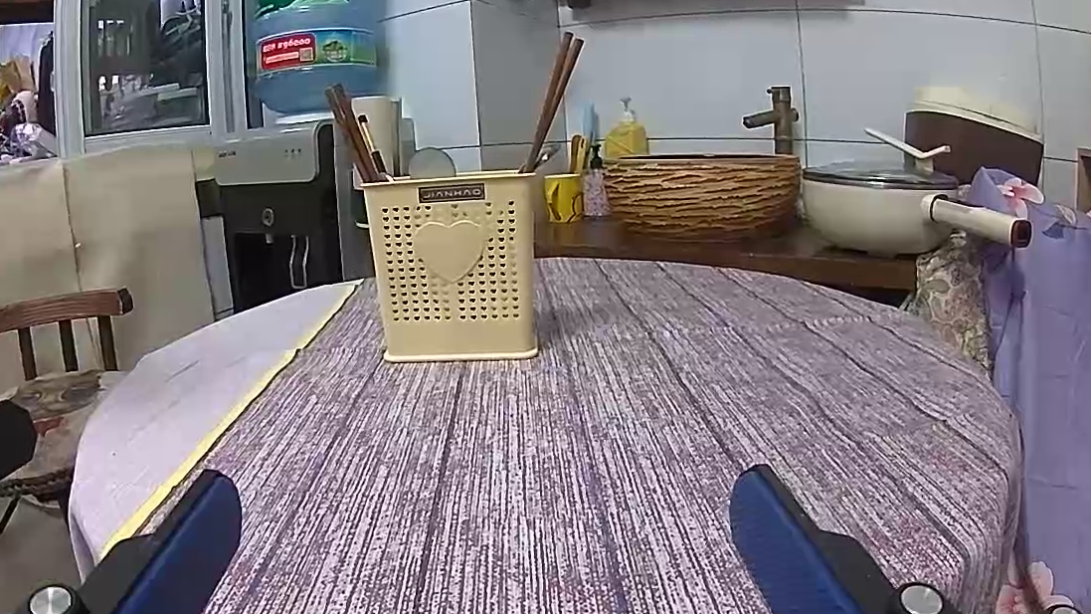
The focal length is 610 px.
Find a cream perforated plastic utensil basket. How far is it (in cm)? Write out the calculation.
Pixel: (453, 246)
Endpoints: (375, 268), (532, 264)
Span in pixels = √((532 − 375)² + (268 − 264)²) = 157 px
Actual span ≈ 12.9 cm
Depth = focal length × actual span / span in pixels = 610 × 12.9 / 157 = 50.1 cm
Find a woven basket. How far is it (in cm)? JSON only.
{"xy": [695, 196], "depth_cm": 94.5}
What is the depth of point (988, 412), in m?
0.313
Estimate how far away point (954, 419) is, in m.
0.315
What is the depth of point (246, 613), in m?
0.220
